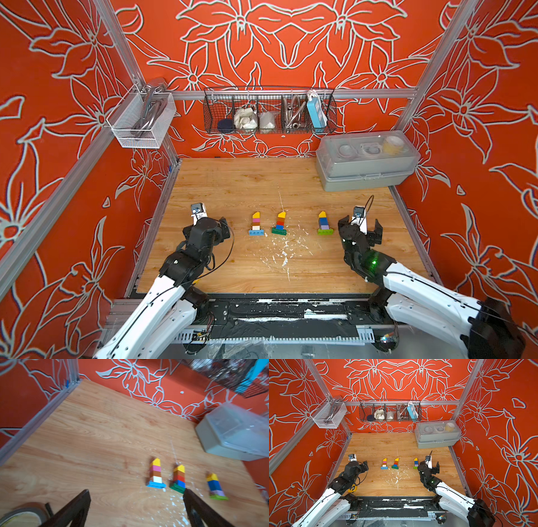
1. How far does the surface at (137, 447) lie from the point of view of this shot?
0.409 metres
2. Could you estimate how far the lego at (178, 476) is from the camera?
0.363 metres
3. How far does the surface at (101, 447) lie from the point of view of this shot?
0.358 metres
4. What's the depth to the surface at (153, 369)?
0.495 metres
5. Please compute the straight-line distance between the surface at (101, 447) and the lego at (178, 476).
0.316 metres
